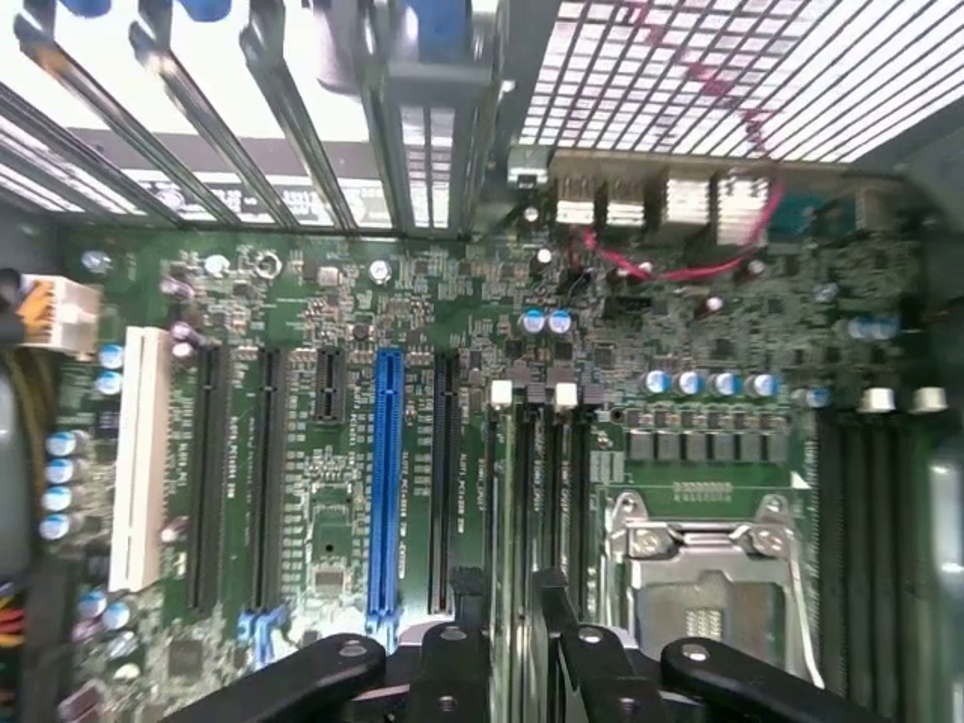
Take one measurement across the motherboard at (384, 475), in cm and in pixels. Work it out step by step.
Physical size ≈ 27.3 cm
Edges: (47, 477), (819, 473)
Apparent size = √((819 - 47)² + (477 - 473)²) = 772 px
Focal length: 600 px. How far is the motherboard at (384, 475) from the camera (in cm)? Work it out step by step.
Depth = focal length × physical size / apparent size = 600 × 27.3 / 772 = 21.2 cm
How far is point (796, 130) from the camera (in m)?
0.172
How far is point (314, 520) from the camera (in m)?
0.208
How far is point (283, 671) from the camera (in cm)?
8.4
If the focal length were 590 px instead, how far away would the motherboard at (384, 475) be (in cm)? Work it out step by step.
Depth = focal length × physical size / apparent size = 590 × 27.3 / 772 = 20.9 cm
